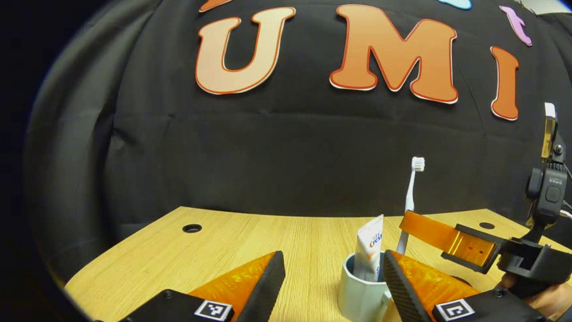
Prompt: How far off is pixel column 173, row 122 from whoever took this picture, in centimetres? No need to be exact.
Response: 63 cm

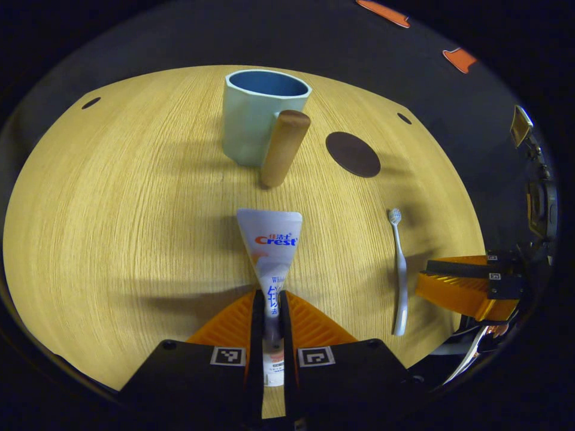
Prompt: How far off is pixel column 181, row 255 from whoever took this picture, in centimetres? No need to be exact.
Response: 15 cm

